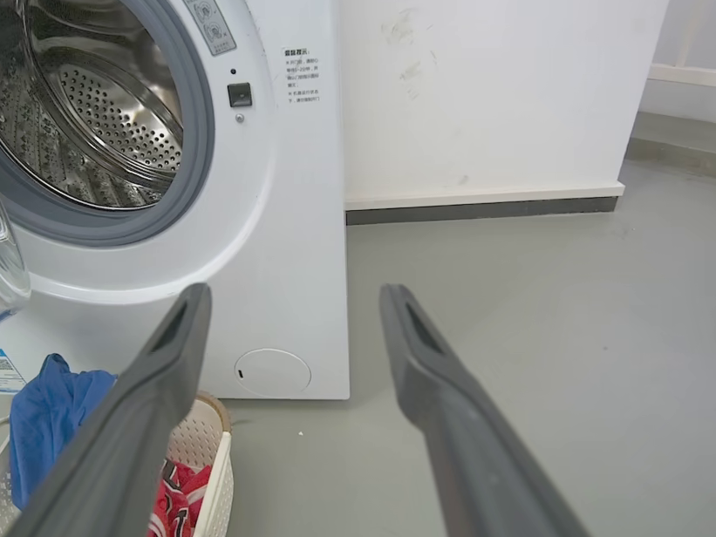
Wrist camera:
Q: Can you tell how far the spot at pixel x=371, y=276 is from the camera? Round it.
A: 98 cm
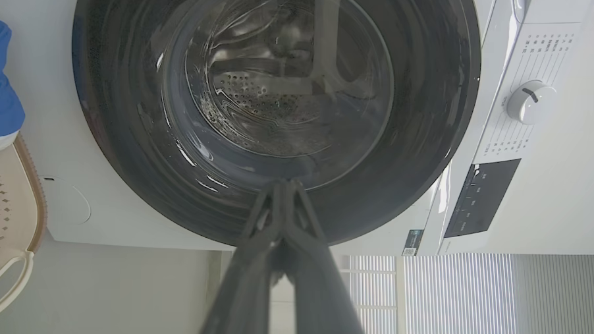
Q: Can you tell how far the dial seen at x=528, y=102 is from the camera? Round it.
A: 44 cm
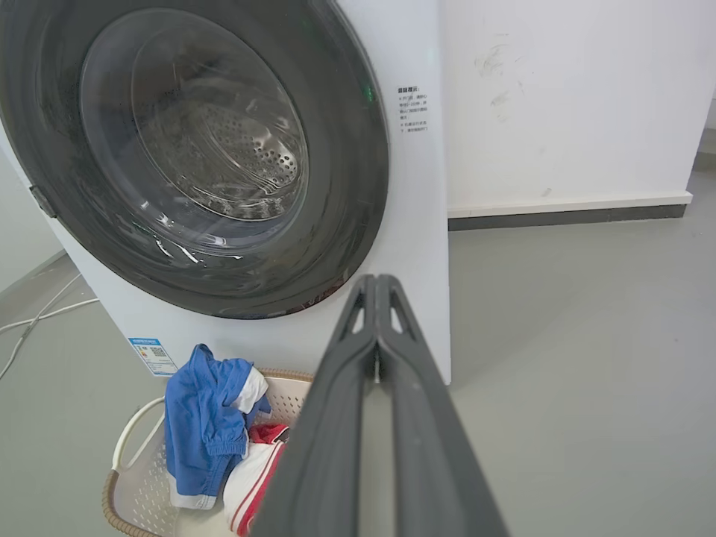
Q: Can you tell how far the dark skirting strip seen at x=566, y=216 is from the camera? Round it.
A: 104 cm
